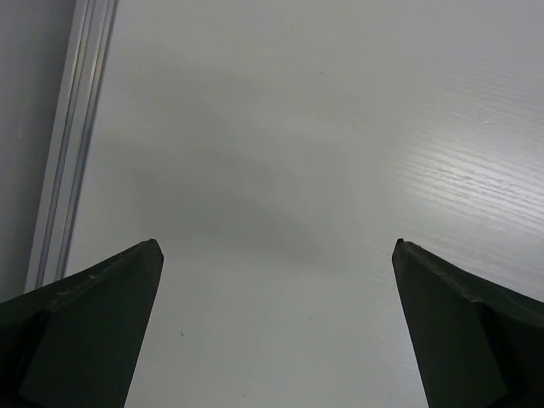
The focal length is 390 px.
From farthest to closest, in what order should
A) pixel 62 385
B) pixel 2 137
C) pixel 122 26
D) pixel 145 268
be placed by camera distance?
1. pixel 2 137
2. pixel 122 26
3. pixel 145 268
4. pixel 62 385

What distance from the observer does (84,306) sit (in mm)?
98

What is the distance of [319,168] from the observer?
282mm

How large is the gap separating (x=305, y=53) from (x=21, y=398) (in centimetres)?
25.3

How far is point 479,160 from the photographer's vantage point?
26.0cm

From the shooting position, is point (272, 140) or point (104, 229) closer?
point (272, 140)

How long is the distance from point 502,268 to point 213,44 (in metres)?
0.261

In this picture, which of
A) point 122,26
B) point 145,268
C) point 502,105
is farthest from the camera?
point 122,26

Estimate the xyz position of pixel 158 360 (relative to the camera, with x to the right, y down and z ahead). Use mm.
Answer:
(-93, 129, 328)

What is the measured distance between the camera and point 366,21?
0.263 m

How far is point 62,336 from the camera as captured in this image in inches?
3.51

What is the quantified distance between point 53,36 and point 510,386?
413 millimetres

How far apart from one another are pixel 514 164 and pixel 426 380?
20.4 centimetres

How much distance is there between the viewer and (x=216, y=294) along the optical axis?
31.0cm

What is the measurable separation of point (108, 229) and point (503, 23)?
12.77 inches

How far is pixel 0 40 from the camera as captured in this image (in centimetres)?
32.8

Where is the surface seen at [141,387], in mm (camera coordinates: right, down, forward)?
(-109, 154, 335)

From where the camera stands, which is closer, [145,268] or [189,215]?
[145,268]

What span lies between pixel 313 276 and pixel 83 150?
0.684 ft

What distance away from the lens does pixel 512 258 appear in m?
0.264

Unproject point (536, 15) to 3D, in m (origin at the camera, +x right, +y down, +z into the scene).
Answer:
(0.172, -0.122, 0.242)

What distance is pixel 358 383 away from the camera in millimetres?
298
